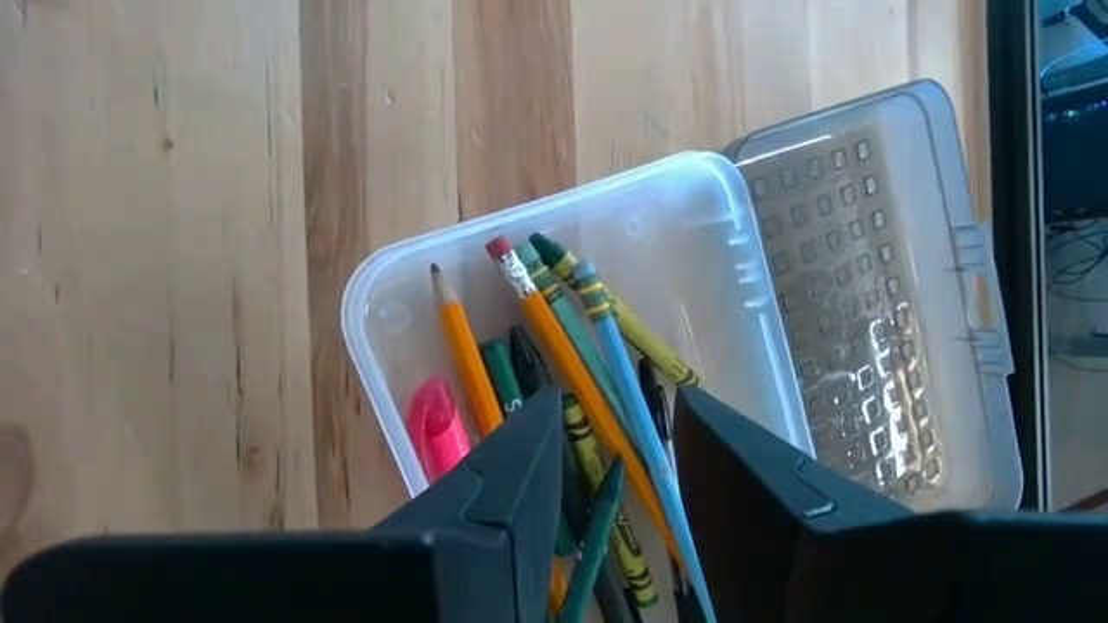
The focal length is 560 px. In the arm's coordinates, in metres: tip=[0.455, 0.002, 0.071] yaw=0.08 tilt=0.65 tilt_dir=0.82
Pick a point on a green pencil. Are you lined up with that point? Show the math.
Green pencil: at (606, 502)
Going straight down, the gripper lands at: (488, 387)
Gap right in the image ≈ 0.039 m
Gap up in the image ≈ -0.038 m
Image right, in the arm's axes = (cos(yaw), sin(yaw)) = (cos(0.08), sin(0.08)) = (0.997, 0.080)
Image up, in the arm's axes = (-sin(yaw), cos(yaw)) = (-0.080, 0.997)
Move = gap right × image right + gap up × image up = 0.039 × (0.997, 0.080) + (-0.038) × (-0.080, 0.997) = (0.042, -0.035) m
New position = tip + move = (0.455, 0.002) + (0.042, -0.035) = (0.497, -0.033) m
Length of the move = √(0.042² + (-0.035)²) = 0.055 m
Lined up (within 0.02 m)? 0.055 ≥ 0.02, so no
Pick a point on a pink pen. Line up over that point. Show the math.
Pink pen: at (437, 431)
Going straight down, the gripper lands at: (488, 387)
Gap right in the image ≈ -0.016 m
Gap up in the image ≈ -0.012 m
Image right, in the arm's axes = (cos(yaw), sin(yaw)) = (cos(0.08), sin(0.08)) = (0.997, 0.080)
Image up, in the arm's axes = (-sin(yaw), cos(yaw)) = (-0.080, 0.997)
Move = gap right × image right + gap up × image up = -0.016 × (0.997, 0.080) + (-0.012) × (-0.080, 0.997) = (-0.015, -0.013) m
New position = tip + move = (0.455, 0.002) + (-0.015, -0.013) = (0.440, -0.011) m
Length of the move = √((-0.015)² + (-0.013)²) = 0.01985 m
Lined up before moving (within 0.02 m)? 0.01985 < 0.02, so yes
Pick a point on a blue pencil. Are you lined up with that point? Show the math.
Blue pencil: at (591, 288)
Going straight down, the gripper lands at: (488, 387)
Gap right in the image ≈ 0.033 m
Gap up in the image ≈ 0.031 m
Image right, in the arm's axes = (cos(yaw), sin(yaw)) = (cos(0.08), sin(0.08)) = (0.997, 0.080)
Image up, in the arm's axes = (-sin(yaw), cos(yaw)) = (-0.080, 0.997)
Move = gap right × image right + gap up × image up = 0.033 × (0.997, 0.080) + 0.031 × (-0.080, 0.997) = (0.030, 0.034) m
New position = tip + move = (0.455, 0.002) + (0.030, 0.034) = (0.485, 0.036) m
Length of the move = √(0.030² + 0.034²) = 0.045 m
Lined up (within 0.02 m)? 0.045 ≥ 0.02, so no
